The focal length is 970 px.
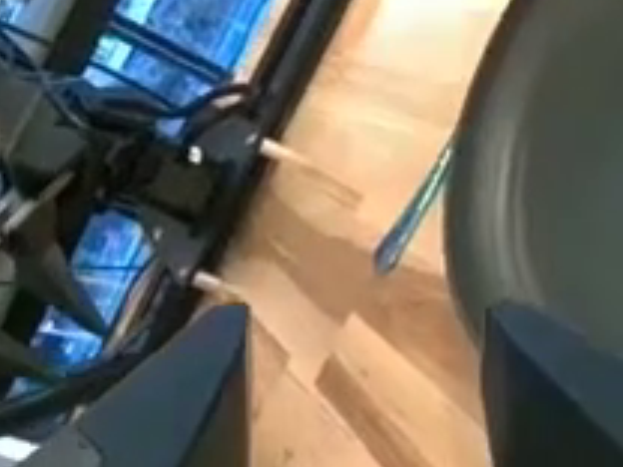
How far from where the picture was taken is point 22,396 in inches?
28.83

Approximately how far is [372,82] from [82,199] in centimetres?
20.8

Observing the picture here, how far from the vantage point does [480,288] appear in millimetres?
380

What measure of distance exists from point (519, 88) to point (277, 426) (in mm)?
236

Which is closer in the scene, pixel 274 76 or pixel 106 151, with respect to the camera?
pixel 106 151

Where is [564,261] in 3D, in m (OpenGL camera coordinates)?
(0.096, -0.010, -0.373)

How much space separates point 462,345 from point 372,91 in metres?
0.242

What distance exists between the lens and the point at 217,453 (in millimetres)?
81

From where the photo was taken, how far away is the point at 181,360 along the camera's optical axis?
0.089 meters

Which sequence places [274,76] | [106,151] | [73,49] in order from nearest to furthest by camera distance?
1. [106,151]
2. [274,76]
3. [73,49]

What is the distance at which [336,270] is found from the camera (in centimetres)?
56.2

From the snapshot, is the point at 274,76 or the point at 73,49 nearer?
the point at 274,76

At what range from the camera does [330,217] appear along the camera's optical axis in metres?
0.599

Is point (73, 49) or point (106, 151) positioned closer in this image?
point (106, 151)

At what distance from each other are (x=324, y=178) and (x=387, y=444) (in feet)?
0.756

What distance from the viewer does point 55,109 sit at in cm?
60.1

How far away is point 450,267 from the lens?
1.278 feet

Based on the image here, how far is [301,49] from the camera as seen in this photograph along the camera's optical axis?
72.8 cm

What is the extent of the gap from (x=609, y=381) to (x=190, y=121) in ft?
2.263

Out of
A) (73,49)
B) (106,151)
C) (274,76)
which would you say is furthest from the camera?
(73,49)

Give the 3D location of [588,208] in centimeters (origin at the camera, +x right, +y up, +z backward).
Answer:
(10.7, 1.0, -37.8)

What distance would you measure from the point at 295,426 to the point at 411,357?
9.9 cm

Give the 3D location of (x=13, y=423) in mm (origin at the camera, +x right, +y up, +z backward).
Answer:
(-223, -141, -730)
